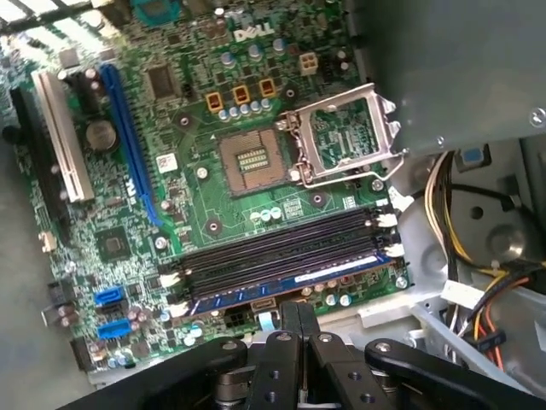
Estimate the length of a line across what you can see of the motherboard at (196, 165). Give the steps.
Real size ≈ 24.9 cm
Edges: (31, 202), (388, 123)
Size in the image = √((388 - 31)² + (202 - 123)²) = 366 px
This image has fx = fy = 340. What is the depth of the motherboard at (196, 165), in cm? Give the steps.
Depth = focal length × real size / size in the image = 340 × 24.9 / 366 = 23.1 cm
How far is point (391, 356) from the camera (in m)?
0.102
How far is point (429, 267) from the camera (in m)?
0.253
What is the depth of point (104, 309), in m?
0.236
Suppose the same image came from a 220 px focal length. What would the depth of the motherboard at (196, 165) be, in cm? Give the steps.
Depth = focal length × real size / size in the image = 220 × 24.9 / 366 = 15.0 cm
